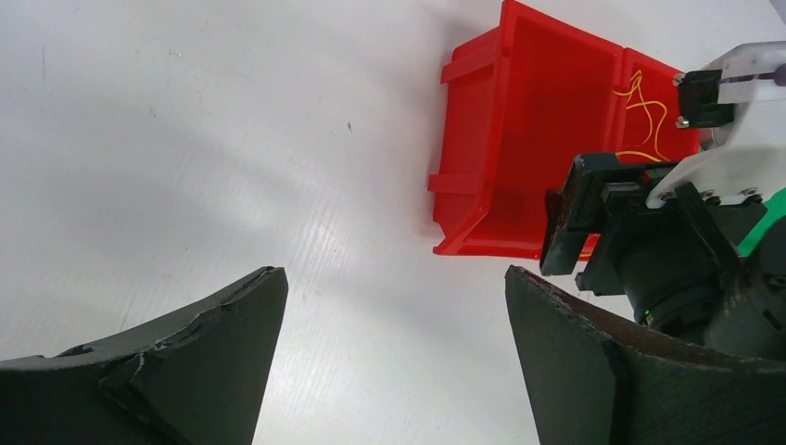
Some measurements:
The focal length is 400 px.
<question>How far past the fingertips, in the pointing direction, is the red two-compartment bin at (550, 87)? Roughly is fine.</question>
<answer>Looks like 237 millimetres.</answer>
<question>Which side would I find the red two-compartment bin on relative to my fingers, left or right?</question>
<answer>Right, that's it.</answer>
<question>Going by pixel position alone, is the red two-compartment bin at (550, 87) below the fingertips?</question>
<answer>No.</answer>
